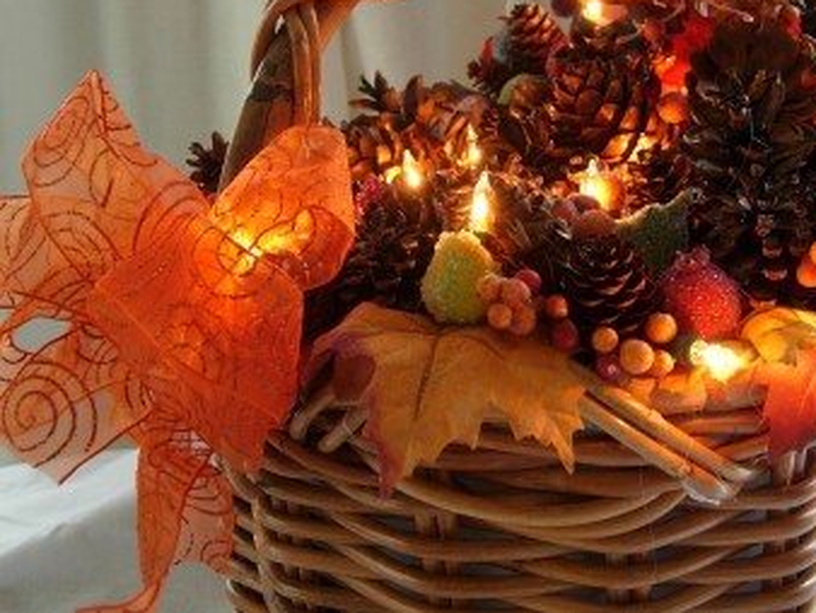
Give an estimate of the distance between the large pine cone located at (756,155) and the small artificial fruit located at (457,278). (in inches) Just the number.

4.2

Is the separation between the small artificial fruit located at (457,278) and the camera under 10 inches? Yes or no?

No

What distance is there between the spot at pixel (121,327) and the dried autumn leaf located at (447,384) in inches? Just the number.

3.9

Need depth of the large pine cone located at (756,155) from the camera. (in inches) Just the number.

19.7

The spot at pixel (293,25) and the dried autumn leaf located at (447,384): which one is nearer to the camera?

dried autumn leaf located at (447,384)

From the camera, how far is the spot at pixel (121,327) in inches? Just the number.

17.9

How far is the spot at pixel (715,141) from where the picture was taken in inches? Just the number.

20.0

